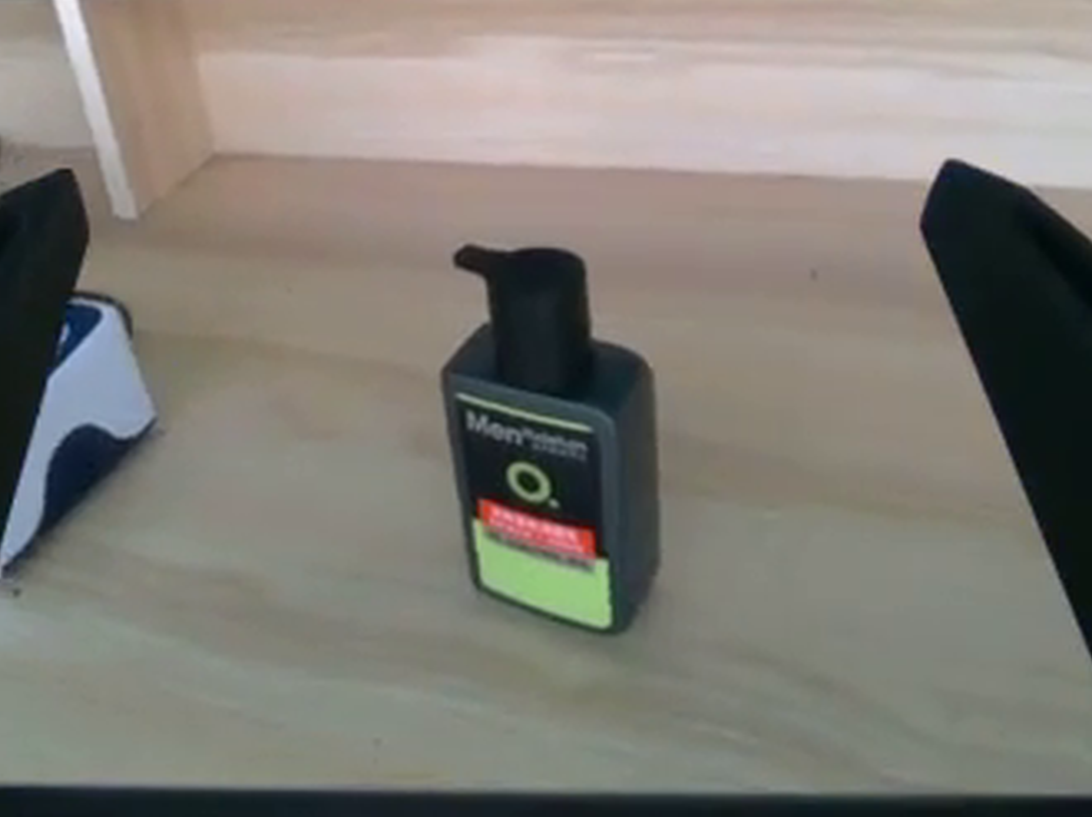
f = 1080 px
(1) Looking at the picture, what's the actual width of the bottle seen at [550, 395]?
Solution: 6.8 cm
